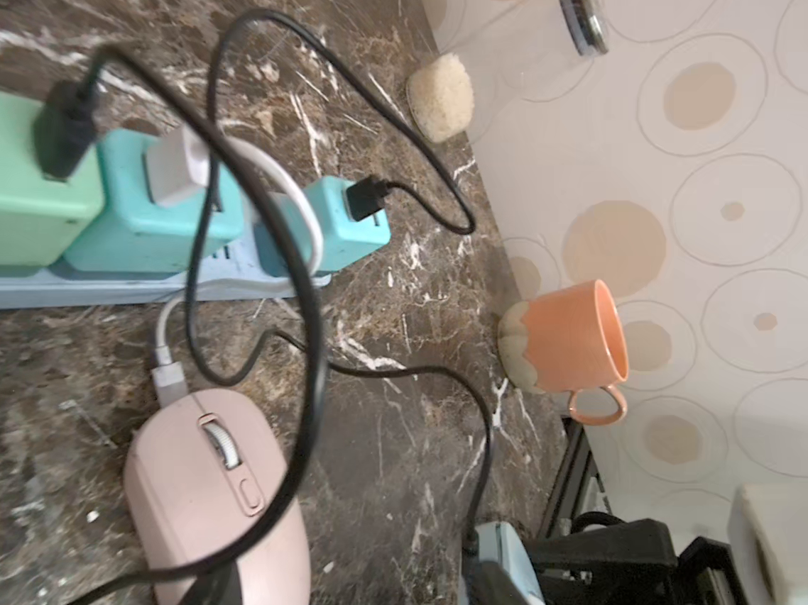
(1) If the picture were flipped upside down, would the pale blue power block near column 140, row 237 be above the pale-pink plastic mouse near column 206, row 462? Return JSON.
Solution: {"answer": "no"}
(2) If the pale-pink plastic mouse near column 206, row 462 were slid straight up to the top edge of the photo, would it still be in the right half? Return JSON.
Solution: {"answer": "no"}
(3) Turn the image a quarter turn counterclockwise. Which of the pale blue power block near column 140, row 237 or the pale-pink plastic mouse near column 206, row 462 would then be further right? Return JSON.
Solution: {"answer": "the pale-pink plastic mouse"}
